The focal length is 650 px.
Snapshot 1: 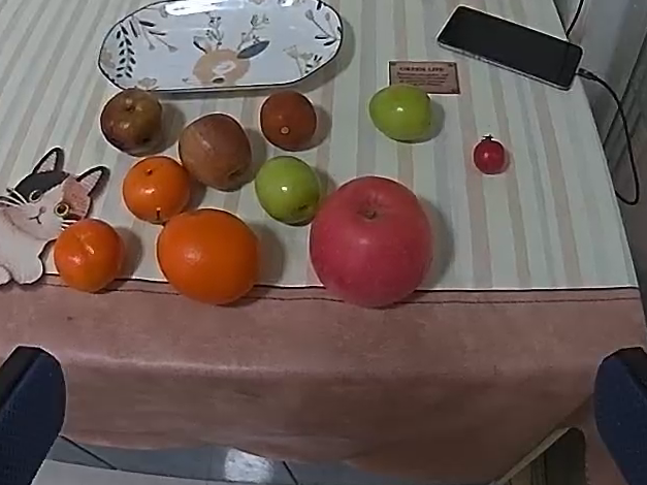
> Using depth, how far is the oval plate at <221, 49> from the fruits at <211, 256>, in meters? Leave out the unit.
0.298
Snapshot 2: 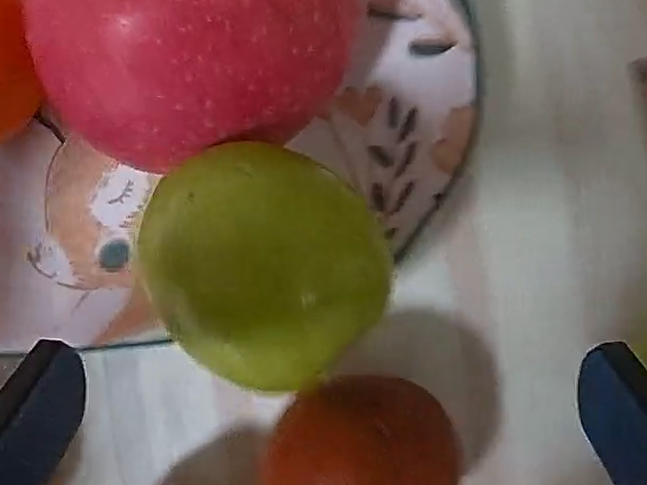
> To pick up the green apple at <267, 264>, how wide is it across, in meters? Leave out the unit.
0.055
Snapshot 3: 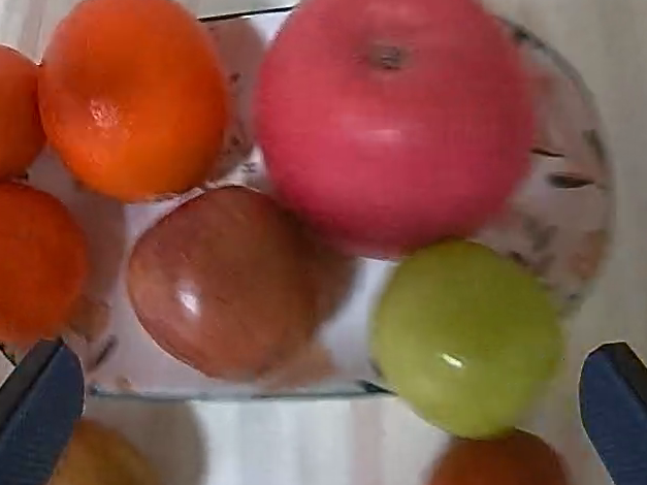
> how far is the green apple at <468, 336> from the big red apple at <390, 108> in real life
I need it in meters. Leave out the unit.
0.067
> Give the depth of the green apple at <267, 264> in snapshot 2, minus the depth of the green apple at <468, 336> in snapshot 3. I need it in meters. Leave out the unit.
-0.039
